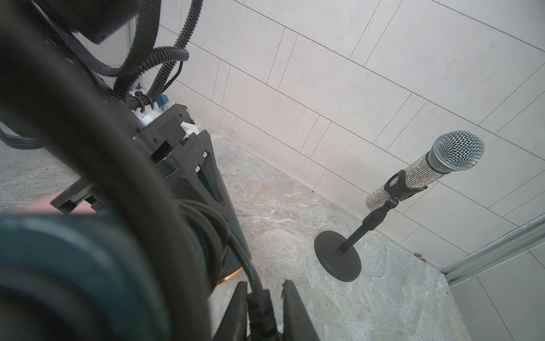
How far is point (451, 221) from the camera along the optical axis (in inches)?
20.77

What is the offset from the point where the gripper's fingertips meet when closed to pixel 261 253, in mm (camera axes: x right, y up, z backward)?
(-6, -86, -292)

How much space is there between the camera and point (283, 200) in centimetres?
52.5

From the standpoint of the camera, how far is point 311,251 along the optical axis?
0.43 meters

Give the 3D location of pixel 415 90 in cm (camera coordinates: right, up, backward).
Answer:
(35.3, 19.6, -44.4)

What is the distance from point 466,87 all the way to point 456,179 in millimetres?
206

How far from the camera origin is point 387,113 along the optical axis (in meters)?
0.48

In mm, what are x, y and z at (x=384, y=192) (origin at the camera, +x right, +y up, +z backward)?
(239, -21, -379)

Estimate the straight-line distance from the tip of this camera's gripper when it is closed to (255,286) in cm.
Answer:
1.0

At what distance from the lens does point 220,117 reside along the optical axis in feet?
2.17

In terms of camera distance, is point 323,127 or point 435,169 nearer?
point 435,169

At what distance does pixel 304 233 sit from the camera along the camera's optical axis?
0.47 metres

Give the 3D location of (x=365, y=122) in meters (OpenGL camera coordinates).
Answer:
(0.272, 0.144, -0.510)

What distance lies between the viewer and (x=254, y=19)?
50.6 cm

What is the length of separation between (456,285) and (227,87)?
85.6cm

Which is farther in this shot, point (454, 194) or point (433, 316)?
point (454, 194)

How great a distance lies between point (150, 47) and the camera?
11.7 cm

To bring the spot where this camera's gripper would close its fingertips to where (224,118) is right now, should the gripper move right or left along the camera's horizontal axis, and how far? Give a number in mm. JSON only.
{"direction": "left", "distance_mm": 139}

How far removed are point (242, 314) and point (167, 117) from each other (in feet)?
0.46

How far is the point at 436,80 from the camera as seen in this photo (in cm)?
42.3

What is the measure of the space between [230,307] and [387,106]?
1.835 ft

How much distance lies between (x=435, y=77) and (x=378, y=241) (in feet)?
1.31

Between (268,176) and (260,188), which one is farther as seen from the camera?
(268,176)

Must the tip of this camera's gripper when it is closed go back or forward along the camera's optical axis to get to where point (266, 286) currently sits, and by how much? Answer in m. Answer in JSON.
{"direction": "forward", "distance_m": 0.248}

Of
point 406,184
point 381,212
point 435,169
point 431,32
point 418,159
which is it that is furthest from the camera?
point 431,32

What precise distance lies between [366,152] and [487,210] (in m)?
0.32

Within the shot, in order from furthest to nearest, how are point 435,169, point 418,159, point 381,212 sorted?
point 381,212 > point 418,159 > point 435,169
